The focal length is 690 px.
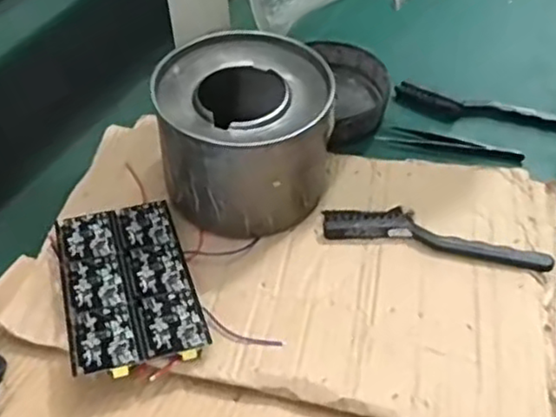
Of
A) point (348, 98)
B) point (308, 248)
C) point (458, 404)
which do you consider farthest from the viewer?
point (348, 98)

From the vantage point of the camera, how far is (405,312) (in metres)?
0.515

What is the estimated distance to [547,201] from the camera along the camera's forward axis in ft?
1.911

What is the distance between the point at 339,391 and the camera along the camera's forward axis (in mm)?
468

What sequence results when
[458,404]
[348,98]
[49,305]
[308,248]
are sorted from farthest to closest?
[348,98], [308,248], [49,305], [458,404]

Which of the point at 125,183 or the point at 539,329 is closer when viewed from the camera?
the point at 539,329

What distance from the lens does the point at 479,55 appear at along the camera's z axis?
0.775m

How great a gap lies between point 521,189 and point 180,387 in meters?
0.320

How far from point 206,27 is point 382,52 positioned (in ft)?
0.952

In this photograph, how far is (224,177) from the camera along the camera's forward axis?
52.2 cm

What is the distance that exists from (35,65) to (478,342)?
0.667m

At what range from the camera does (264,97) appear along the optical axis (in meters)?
0.601

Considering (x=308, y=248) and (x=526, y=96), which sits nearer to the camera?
(x=308, y=248)

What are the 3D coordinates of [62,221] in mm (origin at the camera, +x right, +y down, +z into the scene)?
(-174, 9, 557)

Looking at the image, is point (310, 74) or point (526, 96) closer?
point (310, 74)

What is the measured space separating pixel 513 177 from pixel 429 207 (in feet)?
0.260

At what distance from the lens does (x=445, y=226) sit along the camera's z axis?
573mm

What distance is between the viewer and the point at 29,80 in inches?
34.88

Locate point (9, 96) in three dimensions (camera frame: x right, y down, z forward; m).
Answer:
(-0.347, -0.145, 0.870)

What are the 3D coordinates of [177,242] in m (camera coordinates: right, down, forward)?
(-0.080, 0.025, 0.547)

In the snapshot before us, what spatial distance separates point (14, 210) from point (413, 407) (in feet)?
1.302

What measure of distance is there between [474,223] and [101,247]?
29.8 centimetres

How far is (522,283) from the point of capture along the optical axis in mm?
530
